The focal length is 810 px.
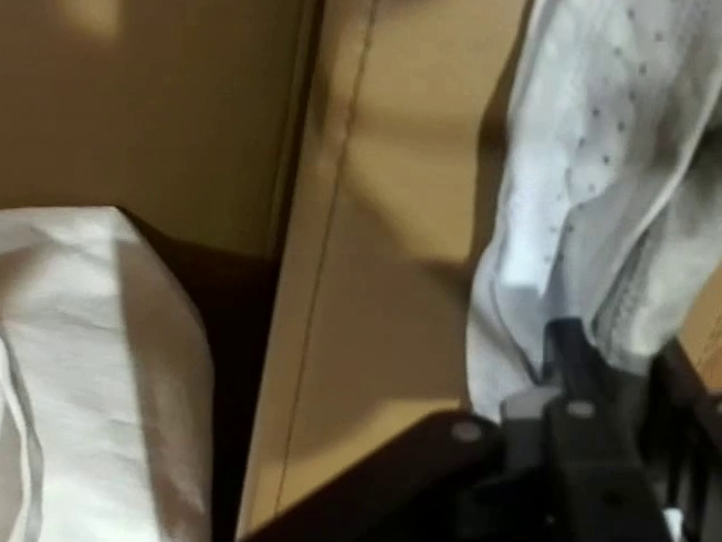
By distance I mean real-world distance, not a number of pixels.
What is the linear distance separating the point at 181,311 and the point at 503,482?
352 millimetres

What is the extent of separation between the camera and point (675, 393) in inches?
5.24

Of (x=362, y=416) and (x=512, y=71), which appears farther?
(x=362, y=416)

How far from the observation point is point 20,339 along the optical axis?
370 millimetres

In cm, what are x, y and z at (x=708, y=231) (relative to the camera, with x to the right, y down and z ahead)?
(6.0, -0.7, 13.4)

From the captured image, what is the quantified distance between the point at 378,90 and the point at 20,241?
0.291m

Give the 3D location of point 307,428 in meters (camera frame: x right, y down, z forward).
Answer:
(-0.014, 0.043, 0.221)

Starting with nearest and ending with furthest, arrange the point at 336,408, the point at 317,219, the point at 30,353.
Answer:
the point at 317,219 → the point at 336,408 → the point at 30,353

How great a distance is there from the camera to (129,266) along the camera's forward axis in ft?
1.422

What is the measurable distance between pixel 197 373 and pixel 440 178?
0.907 feet

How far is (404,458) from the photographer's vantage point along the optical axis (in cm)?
11.3

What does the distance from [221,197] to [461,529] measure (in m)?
0.356

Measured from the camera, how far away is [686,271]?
138 mm

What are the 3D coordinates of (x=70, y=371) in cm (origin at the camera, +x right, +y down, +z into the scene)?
(-12.6, 4.4, 37.3)

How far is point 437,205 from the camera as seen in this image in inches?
7.18

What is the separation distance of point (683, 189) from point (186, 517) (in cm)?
28.9

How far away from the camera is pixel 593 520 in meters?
0.090

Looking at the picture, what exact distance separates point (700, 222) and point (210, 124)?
329 millimetres

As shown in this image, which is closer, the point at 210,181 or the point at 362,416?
the point at 362,416

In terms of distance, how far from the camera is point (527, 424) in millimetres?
131

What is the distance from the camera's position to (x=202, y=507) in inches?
14.73

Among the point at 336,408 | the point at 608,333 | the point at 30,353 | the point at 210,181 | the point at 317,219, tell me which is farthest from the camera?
the point at 210,181

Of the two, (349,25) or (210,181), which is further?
(210,181)
